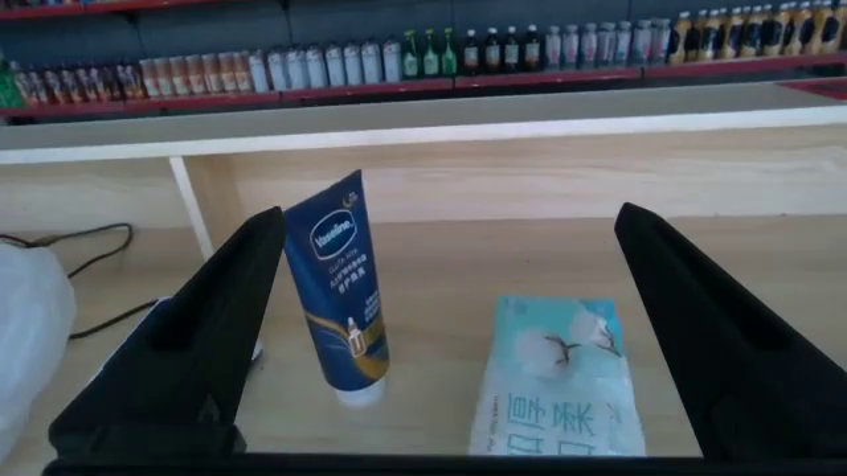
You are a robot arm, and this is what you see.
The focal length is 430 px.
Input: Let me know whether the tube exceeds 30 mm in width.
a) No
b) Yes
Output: b
